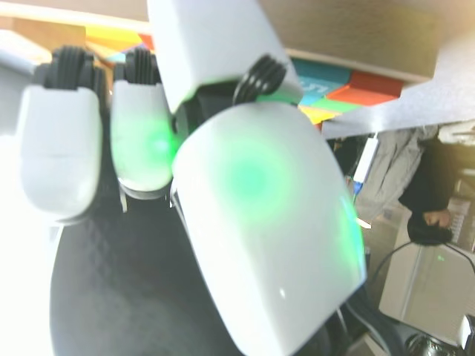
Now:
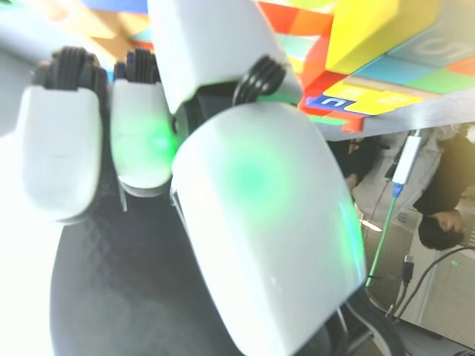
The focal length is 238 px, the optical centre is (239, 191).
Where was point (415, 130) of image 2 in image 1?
[374, 133]
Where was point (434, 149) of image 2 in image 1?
[415, 148]
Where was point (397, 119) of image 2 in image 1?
[353, 123]
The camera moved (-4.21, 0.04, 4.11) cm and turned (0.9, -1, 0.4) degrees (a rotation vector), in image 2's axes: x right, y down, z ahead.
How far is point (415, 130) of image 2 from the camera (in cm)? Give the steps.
In image 1: (374, 133)
Lens distortion: too large to triangulate
Depth ≈ 39.9 cm
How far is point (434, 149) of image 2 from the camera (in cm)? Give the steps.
In image 1: (415, 148)
Lens distortion: too large to triangulate
Depth ≈ 111.3 cm
